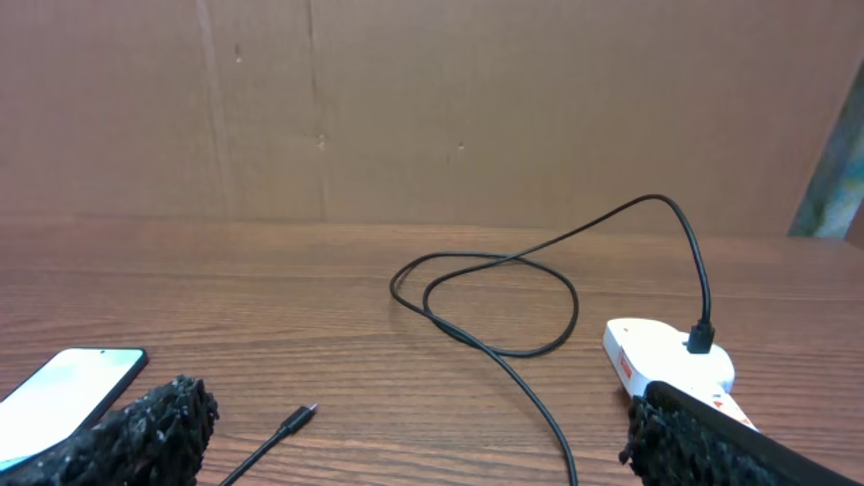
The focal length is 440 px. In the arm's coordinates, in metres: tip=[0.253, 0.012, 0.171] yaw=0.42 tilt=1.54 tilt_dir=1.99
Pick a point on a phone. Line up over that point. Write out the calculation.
Phone: at (68, 393)
Going straight down, the gripper lands: below the picture
Offset right in the picture ≈ -0.270 m
Offset up in the picture ≈ 0.169 m
Picture right, in the arm's axes = (cos(yaw), sin(yaw)) = (cos(0.42), sin(0.42)) = (0.913, 0.408)
Picture up, in the arm's axes = (-sin(yaw), cos(yaw)) = (-0.408, 0.913)
Move = offset right × picture right + offset up × picture up = -0.270 × (0.913, 0.408) + 0.169 × (-0.408, 0.913) = (-0.315, 0.044) m
New position = tip + move = (0.253, 0.012) + (-0.315, 0.044) = (-0.062, 0.056) m
Length of the move = √((-0.315)² + 0.044²) = 0.318 m
Lined up to begin with (within 0.02 m)? 0.318 ≥ 0.02, so no
